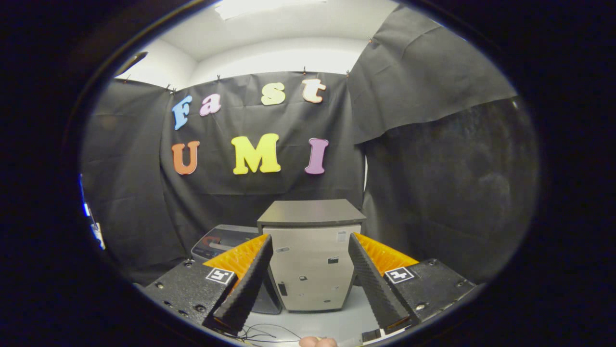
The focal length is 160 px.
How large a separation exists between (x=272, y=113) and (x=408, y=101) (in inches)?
28.98

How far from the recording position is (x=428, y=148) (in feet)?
1.725

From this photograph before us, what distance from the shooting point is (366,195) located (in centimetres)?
94.8

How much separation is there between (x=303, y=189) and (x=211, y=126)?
2.398 feet

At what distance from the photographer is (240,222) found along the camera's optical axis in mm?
843

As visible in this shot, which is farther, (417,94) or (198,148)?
(198,148)

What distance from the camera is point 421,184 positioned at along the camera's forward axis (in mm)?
590

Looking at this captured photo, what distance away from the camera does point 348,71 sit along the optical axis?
0.852 metres

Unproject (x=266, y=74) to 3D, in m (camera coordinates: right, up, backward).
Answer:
(-0.298, 0.756, -0.770)

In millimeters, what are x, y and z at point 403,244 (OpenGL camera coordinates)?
(514, -445, -678)

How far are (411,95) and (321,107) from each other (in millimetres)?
538

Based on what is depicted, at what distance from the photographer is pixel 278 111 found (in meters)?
0.813

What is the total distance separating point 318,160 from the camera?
2.901 feet

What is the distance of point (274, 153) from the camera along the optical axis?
2.712ft

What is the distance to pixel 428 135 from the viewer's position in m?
0.512

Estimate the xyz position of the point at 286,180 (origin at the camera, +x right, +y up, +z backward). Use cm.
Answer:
(-14.8, -2.7, -86.2)

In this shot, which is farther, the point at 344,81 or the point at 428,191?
the point at 344,81

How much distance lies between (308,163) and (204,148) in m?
0.654

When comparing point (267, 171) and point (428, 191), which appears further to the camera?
point (267, 171)

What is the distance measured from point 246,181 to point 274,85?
70.0cm

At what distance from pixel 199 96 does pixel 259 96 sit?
45.7 centimetres
